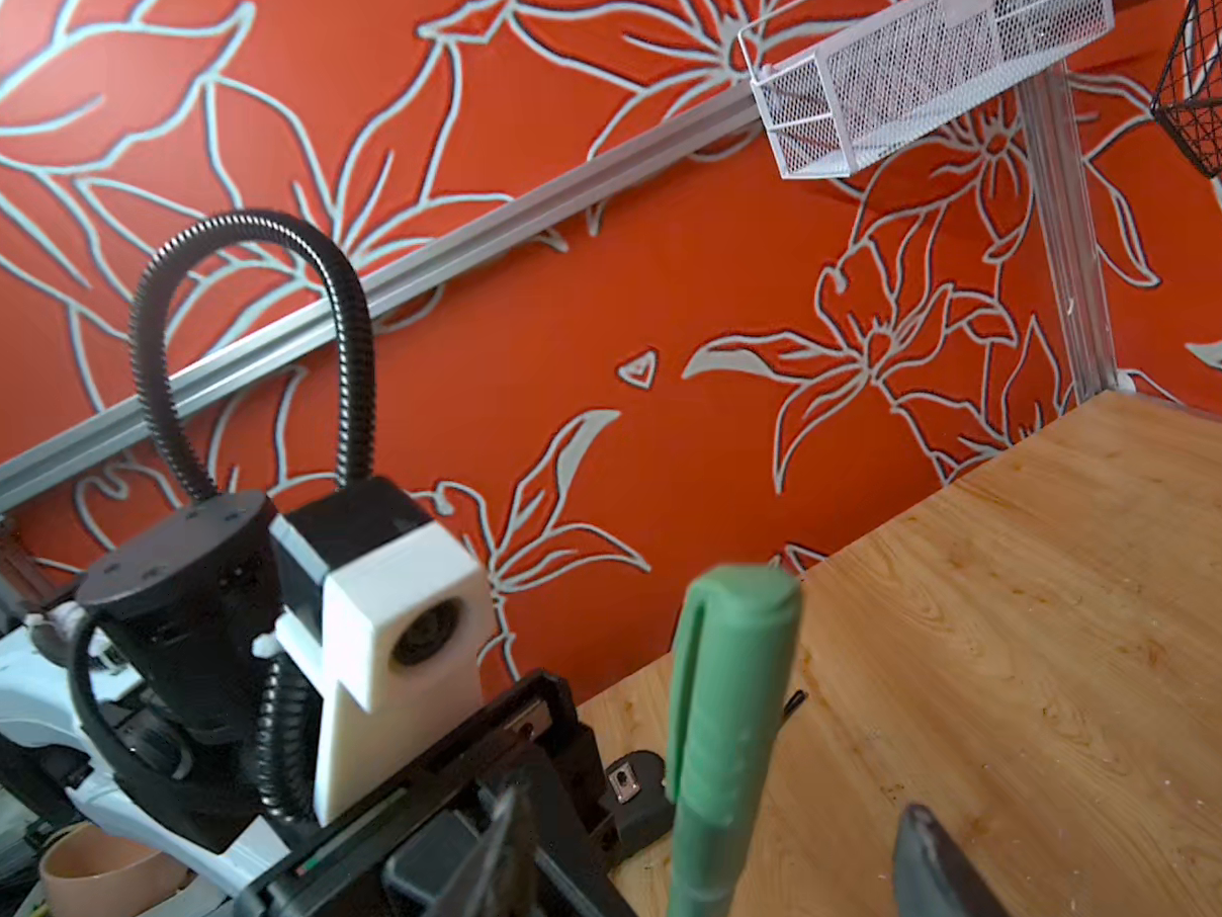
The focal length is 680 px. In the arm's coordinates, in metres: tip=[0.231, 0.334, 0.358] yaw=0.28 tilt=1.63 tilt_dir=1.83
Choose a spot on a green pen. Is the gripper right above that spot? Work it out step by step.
Green pen: pixel (746, 601)
Going straight down, the gripper lands at: (705, 841)
Error right in the image ≈ 0.019 m
Error up in the image ≈ 0.003 m
Image right, in the arm's axes = (cos(yaw), sin(yaw)) = (cos(0.28), sin(0.28)) = (0.961, 0.276)
Image up, in the arm's axes = (-sin(yaw), cos(yaw)) = (-0.276, 0.961)
Move = error right · image right + error up · image up = 0.019 · (0.961, 0.276) + 0.003 · (-0.276, 0.961) = (0.017, 0.008) m
New position = tip + move = (0.231, 0.334) + (0.017, 0.008) = (0.248, 0.342) m
Length of the move = √(0.017² + 0.008²) = 0.019 m
Lined up (within 0.02 m)? 0.019 < 0.02, so yes
